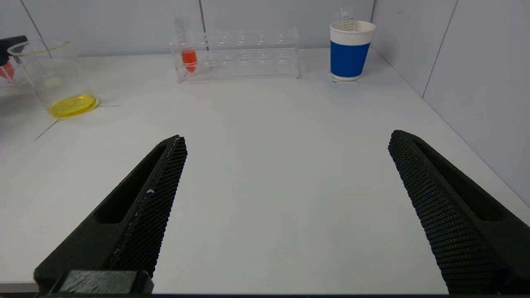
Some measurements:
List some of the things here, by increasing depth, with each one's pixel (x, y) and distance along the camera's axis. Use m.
clear plastic cup: [51, 66]; 0.387 m
blue paper cup: [349, 49]; 0.460 m
clear test tube rack: [230, 55]; 0.589 m

